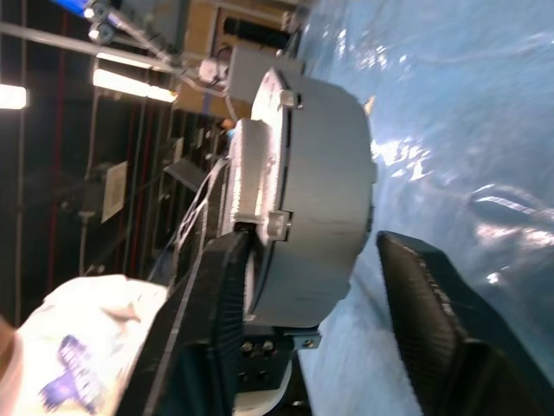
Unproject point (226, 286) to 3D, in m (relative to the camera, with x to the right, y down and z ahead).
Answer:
(-0.010, 0.015, 0.071)

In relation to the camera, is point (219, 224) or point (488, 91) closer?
point (219, 224)

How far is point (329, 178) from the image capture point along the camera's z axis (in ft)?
0.286

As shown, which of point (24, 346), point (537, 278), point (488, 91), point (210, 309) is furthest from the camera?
point (24, 346)

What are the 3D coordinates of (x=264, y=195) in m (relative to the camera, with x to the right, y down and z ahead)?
(-0.002, -0.004, 0.095)

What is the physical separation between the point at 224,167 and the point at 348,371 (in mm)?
190

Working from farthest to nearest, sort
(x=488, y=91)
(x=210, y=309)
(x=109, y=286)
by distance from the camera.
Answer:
1. (x=109, y=286)
2. (x=488, y=91)
3. (x=210, y=309)

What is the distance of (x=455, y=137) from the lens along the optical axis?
0.173 metres

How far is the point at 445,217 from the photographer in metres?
0.170

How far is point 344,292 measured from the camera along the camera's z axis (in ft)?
0.324

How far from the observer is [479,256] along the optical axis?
14.3 cm

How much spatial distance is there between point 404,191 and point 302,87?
0.450 ft

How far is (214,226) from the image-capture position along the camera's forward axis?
0.126 metres

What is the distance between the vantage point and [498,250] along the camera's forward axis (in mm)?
134

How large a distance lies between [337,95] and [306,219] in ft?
0.129

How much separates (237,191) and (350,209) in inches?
1.29

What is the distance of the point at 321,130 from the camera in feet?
0.298

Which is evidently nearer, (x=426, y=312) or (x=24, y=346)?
(x=426, y=312)

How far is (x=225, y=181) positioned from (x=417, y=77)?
0.559 ft

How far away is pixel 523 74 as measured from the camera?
0.455 feet

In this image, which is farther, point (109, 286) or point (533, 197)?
point (109, 286)

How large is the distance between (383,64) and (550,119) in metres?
0.188

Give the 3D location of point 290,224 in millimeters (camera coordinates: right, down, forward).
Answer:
(4, 3, 87)
